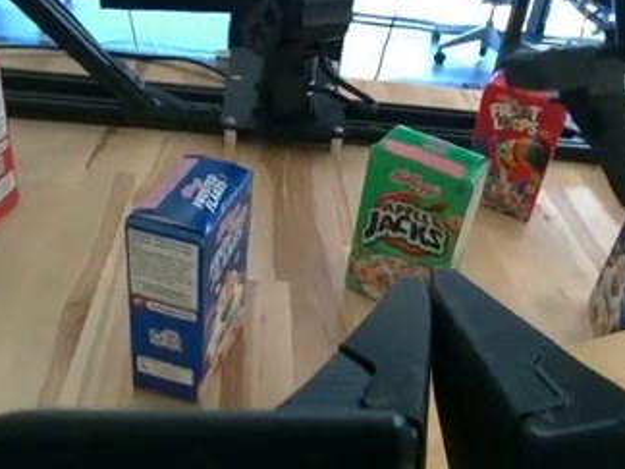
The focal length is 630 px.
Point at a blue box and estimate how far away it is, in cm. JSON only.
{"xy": [188, 228], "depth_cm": 30.0}
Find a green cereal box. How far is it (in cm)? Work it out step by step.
Pixel: (423, 174)
Opposite edges: (360, 204), (466, 236)
Apparent size = √((466 − 360)² + (236 − 204)²) = 111 px
Real size ≈ 7.5 cm
Depth = focal length × real size ÷ apparent size = 630 × 7.5 ÷ 111 = 42.6 cm
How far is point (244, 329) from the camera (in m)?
0.418
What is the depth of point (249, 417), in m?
0.036
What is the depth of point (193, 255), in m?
0.304
